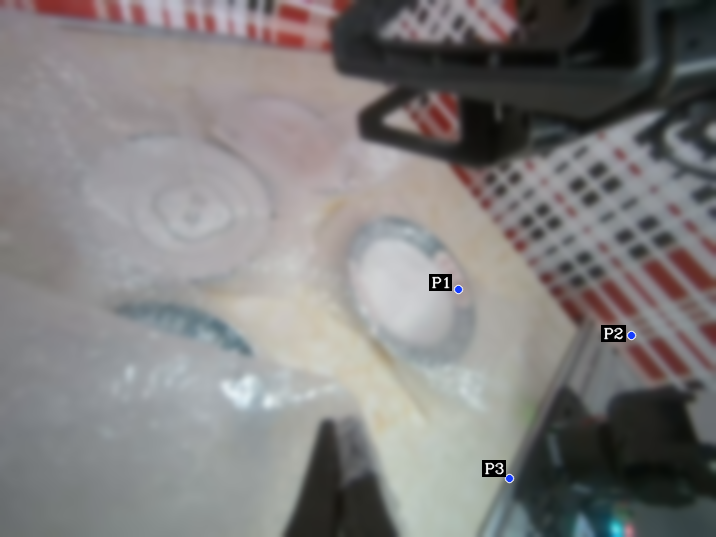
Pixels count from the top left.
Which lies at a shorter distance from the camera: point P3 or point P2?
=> Point P3
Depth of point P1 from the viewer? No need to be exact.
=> 47 cm
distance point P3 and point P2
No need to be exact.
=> 41 cm
